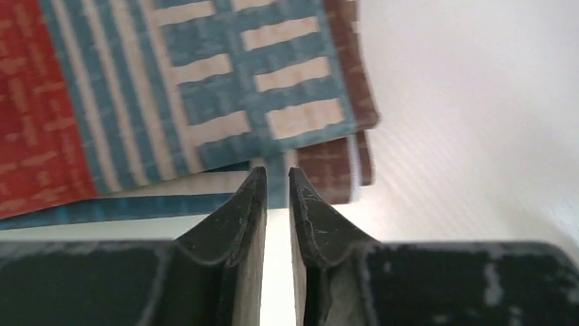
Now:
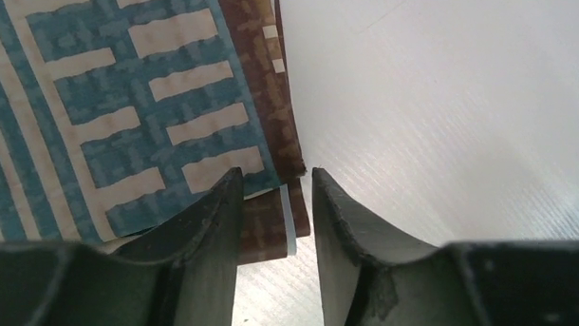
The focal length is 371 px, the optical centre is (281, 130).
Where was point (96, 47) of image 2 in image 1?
[199, 0]
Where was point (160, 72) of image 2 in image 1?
[253, 25]
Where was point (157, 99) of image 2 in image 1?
[248, 49]
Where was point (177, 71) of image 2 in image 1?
[268, 24]
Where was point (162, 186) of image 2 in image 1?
[247, 129]
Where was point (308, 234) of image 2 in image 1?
[370, 183]
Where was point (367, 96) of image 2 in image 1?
[436, 62]
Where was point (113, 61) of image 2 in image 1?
[212, 12]
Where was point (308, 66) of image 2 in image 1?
[382, 29]
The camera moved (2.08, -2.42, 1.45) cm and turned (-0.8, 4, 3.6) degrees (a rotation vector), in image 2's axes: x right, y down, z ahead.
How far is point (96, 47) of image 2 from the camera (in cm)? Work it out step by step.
Same point in image 1: (199, 0)
Lens distortion: small
Without the rotation = (199, 0) rotated by (0.8, -4, -3.6) degrees = (162, -2)
Shift in x = 162 - 96 = 66 px
Pixels from centre = 162 - 281 = -119 px
Depth = (focal length · move right - pixels from centre · move ahead) / shift = (371 · 2.08 - (-119) · 1.45) / 66 = (771.68 - (-172.55)) / 66 = 944.23 / 66 = 14.3 cm
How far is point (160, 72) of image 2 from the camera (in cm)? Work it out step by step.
Same point in image 1: (253, 25)
Lens distortion: small
Without the rotation = (253, 25) rotated by (0.8, -4, -3.6) degrees = (220, 21)
Shift in x = 220 - 160 = 60 px
Pixels from centre = 220 - 281 = -61 px
Depth = (focal length · move right - pixels from centre · move ahead) / shift = (371 · 2.08 - (-61) · 1.45) / 60 = (771.68 - (-88.45)) / 60 = 860.13 / 60 = 14.3 cm
